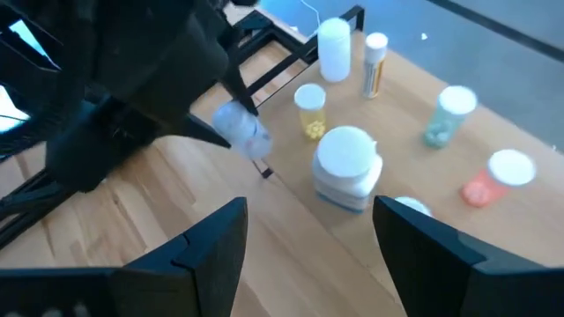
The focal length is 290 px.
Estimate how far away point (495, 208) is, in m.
0.25
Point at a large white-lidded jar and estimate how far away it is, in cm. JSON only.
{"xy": [346, 167], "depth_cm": 19.0}
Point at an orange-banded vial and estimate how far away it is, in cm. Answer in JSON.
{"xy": [375, 61], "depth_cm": 25.8}
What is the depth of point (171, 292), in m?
0.05
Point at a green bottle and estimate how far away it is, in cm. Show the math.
Pixel: (445, 114)
Edge pixels: (435, 106), (460, 125)
Size in the image = √((460 - 435)² + (125 - 106)²) = 31 px
Physical size ≈ 2.7 cm
Distance from the camera = focal length × physical size / size in the image = 290 × 2.7 / 31 = 25.3 cm
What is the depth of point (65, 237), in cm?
46.7
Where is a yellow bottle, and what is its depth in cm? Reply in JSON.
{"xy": [309, 111], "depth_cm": 24.9}
